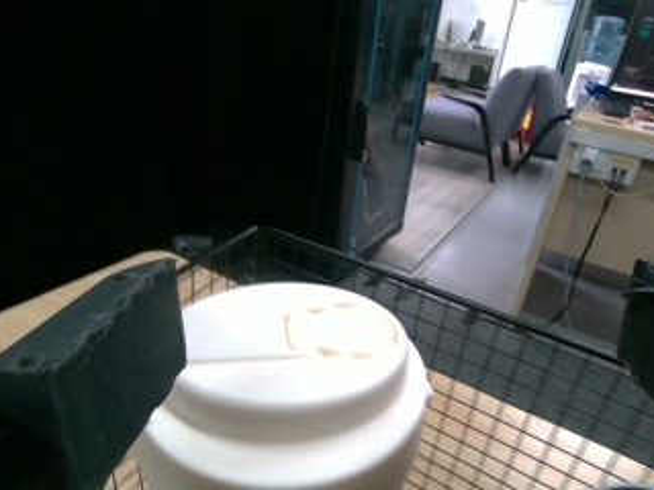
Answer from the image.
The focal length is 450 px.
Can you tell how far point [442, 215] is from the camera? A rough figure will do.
2.4 m
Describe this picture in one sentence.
A white lidded container sits in a black wire basket between dark gripper fingers, with an office area and grey armchairs in the background.
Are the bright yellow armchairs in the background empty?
The armchairs are grey, not yellow, and they look empty.
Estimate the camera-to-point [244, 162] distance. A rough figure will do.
1.4 m
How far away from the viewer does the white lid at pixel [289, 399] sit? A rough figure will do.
0.1 m
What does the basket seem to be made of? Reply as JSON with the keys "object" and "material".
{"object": "basket", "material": "metal wire"}
